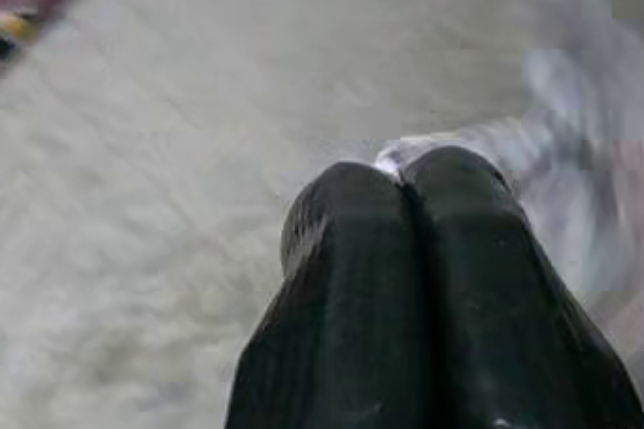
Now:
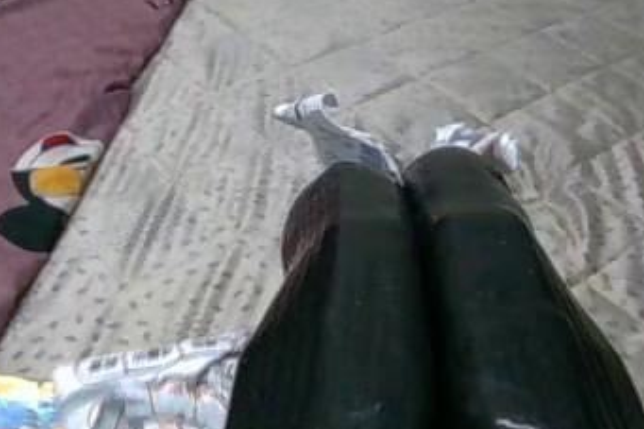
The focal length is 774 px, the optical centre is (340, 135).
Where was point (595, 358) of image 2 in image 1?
on the gripper
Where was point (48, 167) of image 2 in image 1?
out of view
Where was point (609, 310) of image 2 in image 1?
out of view
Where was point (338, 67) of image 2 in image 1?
[84, 179]
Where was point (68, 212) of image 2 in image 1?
out of view
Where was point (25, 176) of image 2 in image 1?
out of view
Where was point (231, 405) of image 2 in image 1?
on the gripper
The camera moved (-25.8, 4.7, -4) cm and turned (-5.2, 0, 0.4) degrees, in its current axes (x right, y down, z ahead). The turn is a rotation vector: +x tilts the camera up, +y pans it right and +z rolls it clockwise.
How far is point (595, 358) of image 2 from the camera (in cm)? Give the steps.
Same point in image 1: it moves with the camera, so can't triangulate
Depth by eye ≈ 6.5 cm
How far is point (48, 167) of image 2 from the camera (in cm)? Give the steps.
Same point in image 1: out of view, so can't triangulate
Depth by eye ≈ 64.3 cm
